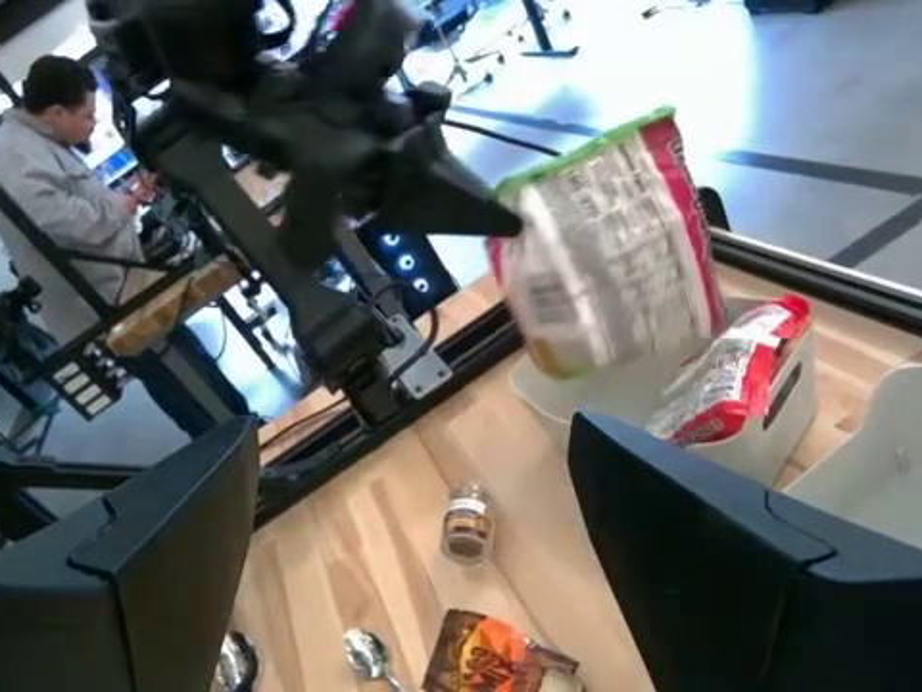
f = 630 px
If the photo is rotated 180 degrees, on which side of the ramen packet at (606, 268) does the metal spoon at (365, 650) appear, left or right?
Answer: right
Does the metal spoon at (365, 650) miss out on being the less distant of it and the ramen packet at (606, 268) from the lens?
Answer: yes
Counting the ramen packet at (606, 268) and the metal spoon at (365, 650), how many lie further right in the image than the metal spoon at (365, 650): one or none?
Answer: one
